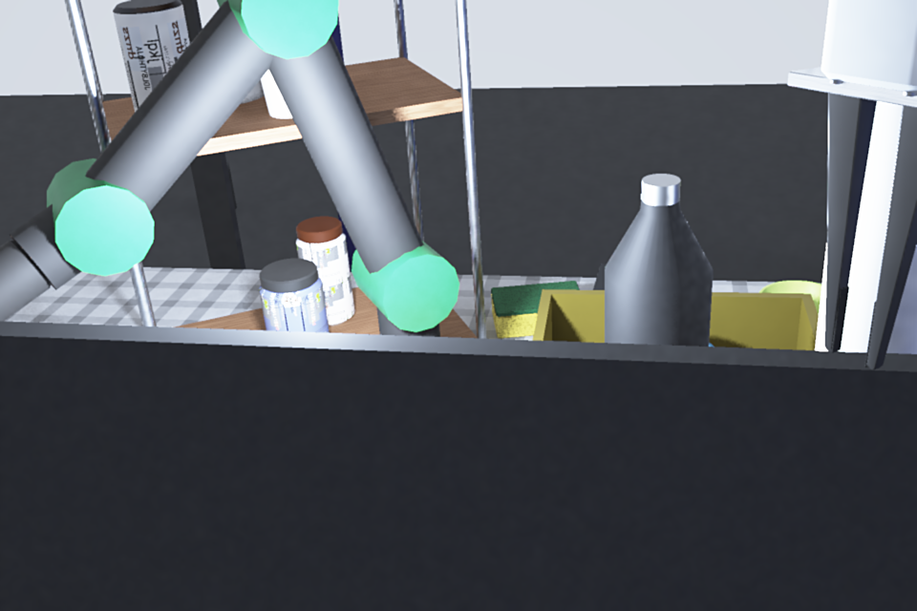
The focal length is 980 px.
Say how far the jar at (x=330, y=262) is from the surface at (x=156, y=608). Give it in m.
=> 0.523
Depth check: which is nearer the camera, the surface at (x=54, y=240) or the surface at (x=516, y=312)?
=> surface at (x=54, y=240)
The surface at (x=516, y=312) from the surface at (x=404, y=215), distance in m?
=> 0.283
